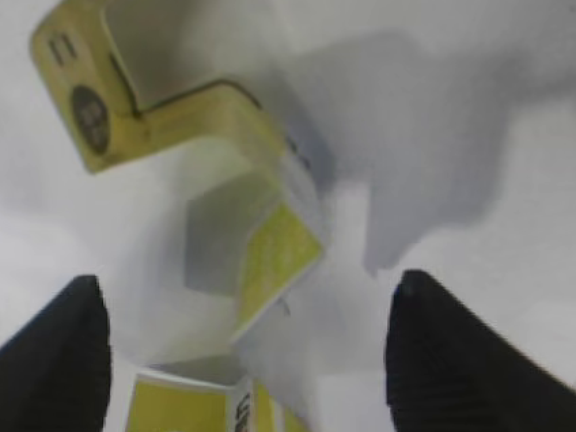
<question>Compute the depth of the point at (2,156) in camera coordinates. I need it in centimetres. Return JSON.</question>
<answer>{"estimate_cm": 13.2}</answer>
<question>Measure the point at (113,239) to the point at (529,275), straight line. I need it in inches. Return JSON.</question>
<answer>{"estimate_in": 3.4}</answer>
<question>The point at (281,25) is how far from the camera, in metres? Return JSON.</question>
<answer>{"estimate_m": 0.122}</answer>
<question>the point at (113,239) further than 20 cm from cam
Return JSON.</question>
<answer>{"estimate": false}</answer>
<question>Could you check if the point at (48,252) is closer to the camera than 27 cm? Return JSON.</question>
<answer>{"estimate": true}</answer>
